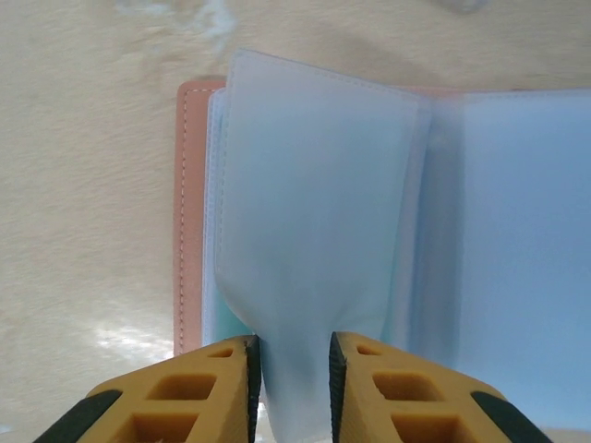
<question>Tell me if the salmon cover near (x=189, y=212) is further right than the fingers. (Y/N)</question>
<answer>N</answer>
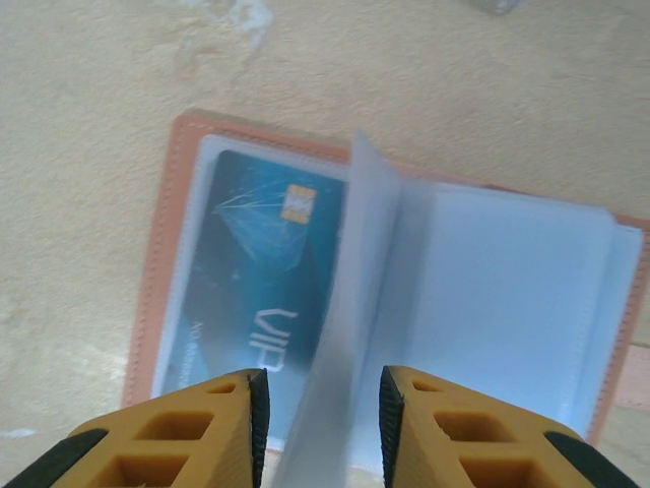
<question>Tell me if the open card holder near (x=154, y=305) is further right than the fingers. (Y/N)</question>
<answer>N</answer>
